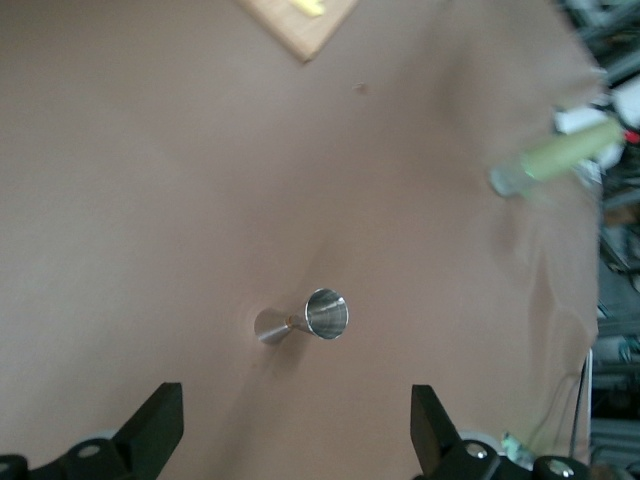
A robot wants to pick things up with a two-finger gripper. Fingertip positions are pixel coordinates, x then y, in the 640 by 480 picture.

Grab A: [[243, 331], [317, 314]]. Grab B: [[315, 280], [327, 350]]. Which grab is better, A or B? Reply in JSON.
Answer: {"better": "B", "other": "finger_hits_object"}

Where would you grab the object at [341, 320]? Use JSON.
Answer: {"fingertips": [[308, 281], [323, 350]]}

